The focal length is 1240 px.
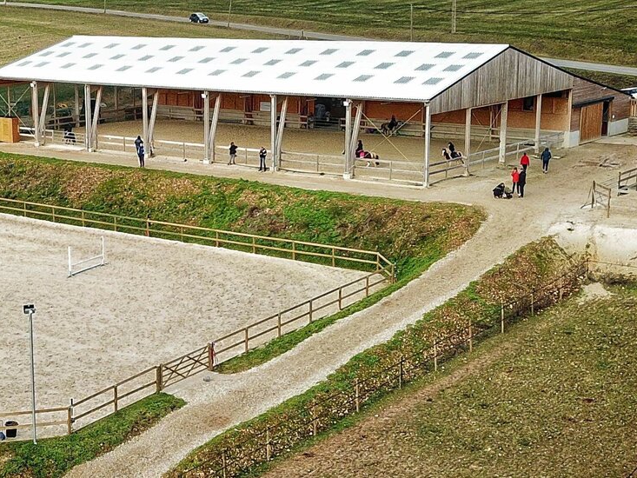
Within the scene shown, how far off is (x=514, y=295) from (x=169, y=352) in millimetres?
8706

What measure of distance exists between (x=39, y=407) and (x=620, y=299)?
14951mm

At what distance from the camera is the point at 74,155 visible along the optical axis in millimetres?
47673

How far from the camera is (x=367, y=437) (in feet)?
78.9

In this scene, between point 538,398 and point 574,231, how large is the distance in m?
9.65

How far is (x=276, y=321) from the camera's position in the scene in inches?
1241

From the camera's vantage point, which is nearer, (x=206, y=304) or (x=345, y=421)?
(x=345, y=421)

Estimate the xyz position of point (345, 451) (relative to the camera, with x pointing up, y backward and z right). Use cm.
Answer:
(-394, -2342, 48)

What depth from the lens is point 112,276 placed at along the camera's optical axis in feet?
116

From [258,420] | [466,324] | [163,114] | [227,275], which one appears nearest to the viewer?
[258,420]

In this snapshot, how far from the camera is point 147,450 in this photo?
22974 millimetres

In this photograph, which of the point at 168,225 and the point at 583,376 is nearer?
the point at 583,376

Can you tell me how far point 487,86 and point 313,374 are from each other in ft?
64.8

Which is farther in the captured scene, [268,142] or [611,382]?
[268,142]

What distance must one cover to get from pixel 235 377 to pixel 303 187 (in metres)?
15.1

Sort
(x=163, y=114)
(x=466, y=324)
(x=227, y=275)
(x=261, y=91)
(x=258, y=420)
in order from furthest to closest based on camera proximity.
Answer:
(x=163, y=114)
(x=261, y=91)
(x=227, y=275)
(x=466, y=324)
(x=258, y=420)

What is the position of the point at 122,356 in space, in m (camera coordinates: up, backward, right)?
(-2.74, -28.54, -4.51)

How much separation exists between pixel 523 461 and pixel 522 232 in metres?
13.2

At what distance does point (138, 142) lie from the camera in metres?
44.5

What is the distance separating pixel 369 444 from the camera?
2373cm

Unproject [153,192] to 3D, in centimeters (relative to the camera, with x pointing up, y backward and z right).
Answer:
(160, -4239, -563)

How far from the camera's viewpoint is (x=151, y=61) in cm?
5028

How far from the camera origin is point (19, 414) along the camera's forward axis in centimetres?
2358
